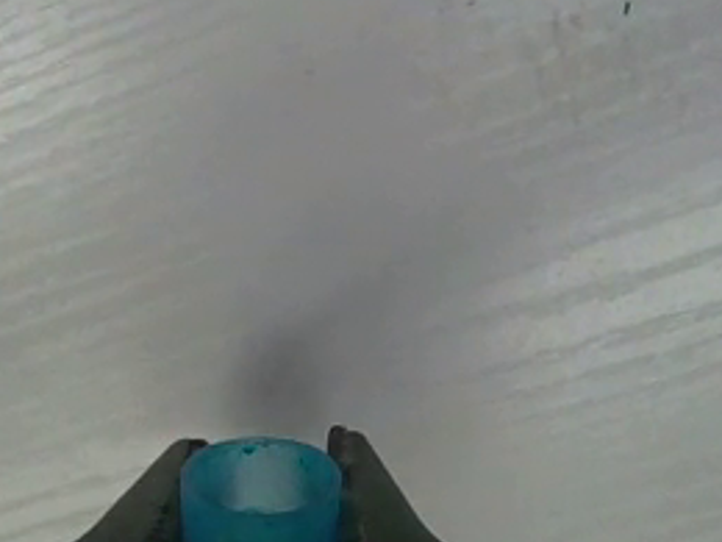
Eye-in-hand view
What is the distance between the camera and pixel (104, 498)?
167 mm
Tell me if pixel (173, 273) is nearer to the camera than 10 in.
yes
